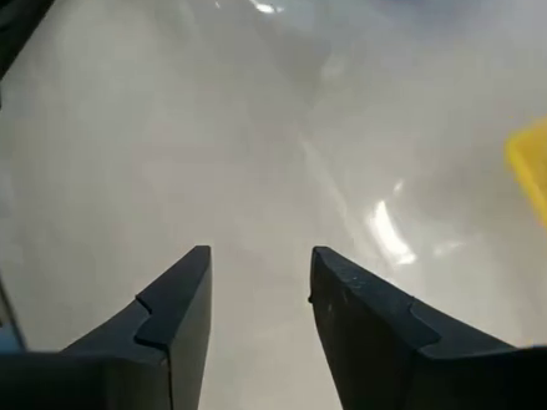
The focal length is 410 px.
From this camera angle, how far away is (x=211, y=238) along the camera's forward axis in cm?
34.8

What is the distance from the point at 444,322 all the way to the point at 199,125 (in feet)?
0.991

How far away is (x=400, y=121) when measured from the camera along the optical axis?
0.905ft

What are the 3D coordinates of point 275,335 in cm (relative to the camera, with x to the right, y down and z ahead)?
(0.1, 10.5, 32.8)

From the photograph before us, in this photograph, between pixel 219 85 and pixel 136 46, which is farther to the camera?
pixel 136 46

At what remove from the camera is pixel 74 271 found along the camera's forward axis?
0.435 m

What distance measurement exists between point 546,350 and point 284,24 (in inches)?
11.87

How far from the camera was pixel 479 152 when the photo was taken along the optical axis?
258mm

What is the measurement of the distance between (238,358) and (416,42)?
0.275 m

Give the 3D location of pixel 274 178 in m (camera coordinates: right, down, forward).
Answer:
(0.000, -0.020, 0.319)

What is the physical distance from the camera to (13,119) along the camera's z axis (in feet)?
1.535

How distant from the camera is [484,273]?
0.860ft

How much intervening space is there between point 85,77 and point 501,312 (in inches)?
16.31

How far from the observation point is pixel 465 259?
266mm

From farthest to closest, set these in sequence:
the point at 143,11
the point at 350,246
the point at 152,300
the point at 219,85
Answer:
the point at 143,11 > the point at 219,85 > the point at 350,246 > the point at 152,300

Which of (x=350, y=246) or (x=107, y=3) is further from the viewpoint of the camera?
(x=107, y=3)

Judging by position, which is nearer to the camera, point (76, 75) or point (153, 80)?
point (153, 80)

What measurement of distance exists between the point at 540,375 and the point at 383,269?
25.1 centimetres

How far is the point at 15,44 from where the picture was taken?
17.16 inches

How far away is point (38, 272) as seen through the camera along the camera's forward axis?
465 millimetres

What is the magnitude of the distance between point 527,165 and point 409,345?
17.7 centimetres

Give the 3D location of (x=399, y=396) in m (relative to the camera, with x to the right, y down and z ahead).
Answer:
(0.020, 0.031, 0.068)

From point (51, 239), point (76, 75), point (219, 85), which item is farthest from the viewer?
point (51, 239)
